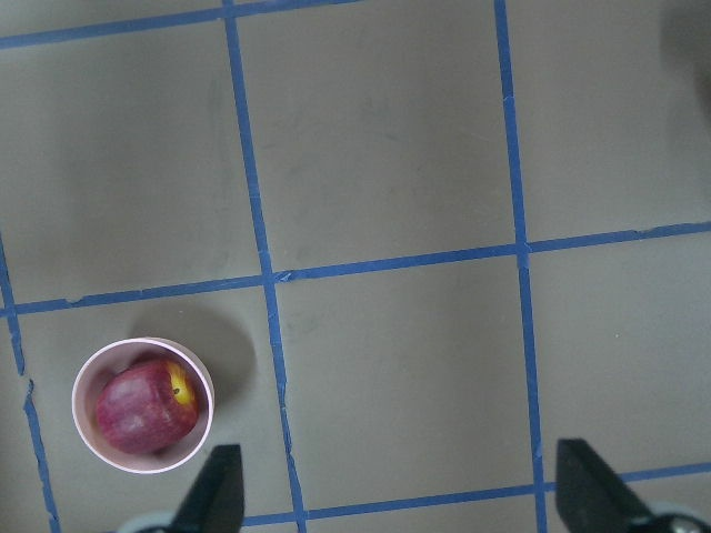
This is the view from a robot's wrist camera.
how far is the bowl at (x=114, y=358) off the gripper centerline, left or right in inches? Roughly is fine. Tell me briefly.
Something like 9 inches to the left.

Should the hand be moved left or right to match up with the apple? Tell me briefly.
Pretty sure it's left.

The apple — depth in inches? Roughly is fine. Tell me briefly.
Depth: 17 inches.

From this vantage point, how far off is the bowl in inches? Roughly is fine. Tell me briefly.
Maybe 18 inches.

